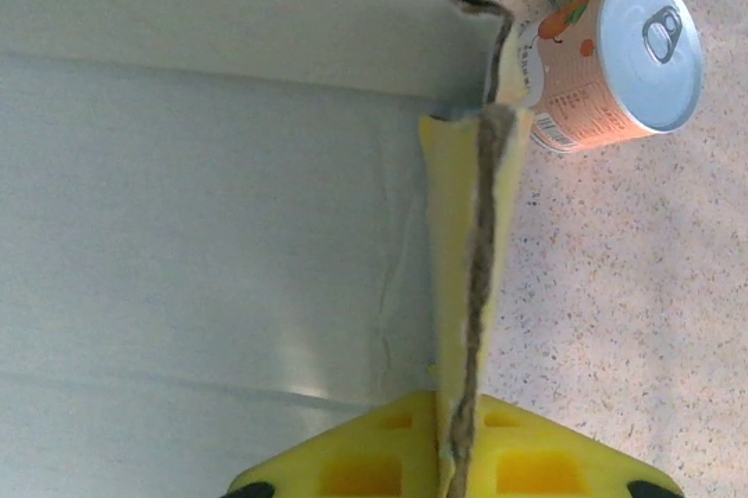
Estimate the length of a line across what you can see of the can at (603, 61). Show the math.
Physical span ≈ 8.7 cm
Edges: (526, 78), (697, 41)
Span in the image = sqrt((697 - 526)^2 + (78 - 41)^2) = 175 px
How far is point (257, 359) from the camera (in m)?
0.184
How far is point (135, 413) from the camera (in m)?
0.170
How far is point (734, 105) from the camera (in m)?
0.406
